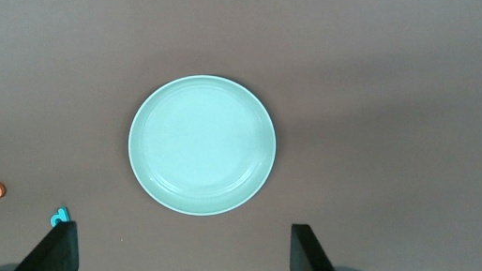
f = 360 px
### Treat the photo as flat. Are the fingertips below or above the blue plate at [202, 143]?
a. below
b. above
a

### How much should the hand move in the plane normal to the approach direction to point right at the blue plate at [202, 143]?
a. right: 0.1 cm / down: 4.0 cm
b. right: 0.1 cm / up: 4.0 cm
a

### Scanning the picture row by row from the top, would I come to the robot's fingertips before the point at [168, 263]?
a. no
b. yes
b

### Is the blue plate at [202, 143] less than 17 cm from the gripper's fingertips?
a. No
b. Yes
a

